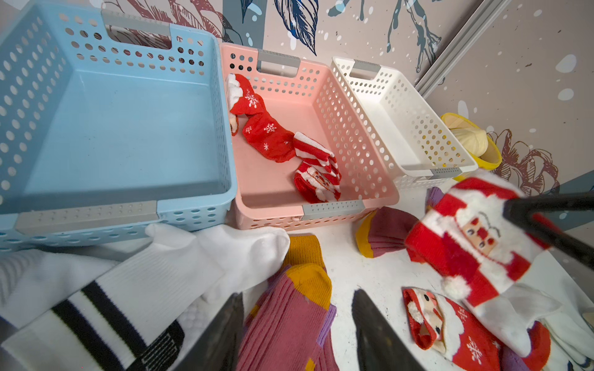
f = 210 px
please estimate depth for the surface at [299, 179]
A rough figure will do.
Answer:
~32 centimetres.
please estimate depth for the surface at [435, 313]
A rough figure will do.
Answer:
~28 centimetres.
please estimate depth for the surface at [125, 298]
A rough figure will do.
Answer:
~18 centimetres.
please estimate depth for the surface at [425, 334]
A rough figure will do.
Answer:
~26 centimetres.
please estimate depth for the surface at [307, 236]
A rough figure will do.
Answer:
~29 centimetres.
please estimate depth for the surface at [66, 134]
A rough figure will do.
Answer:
~26 centimetres.
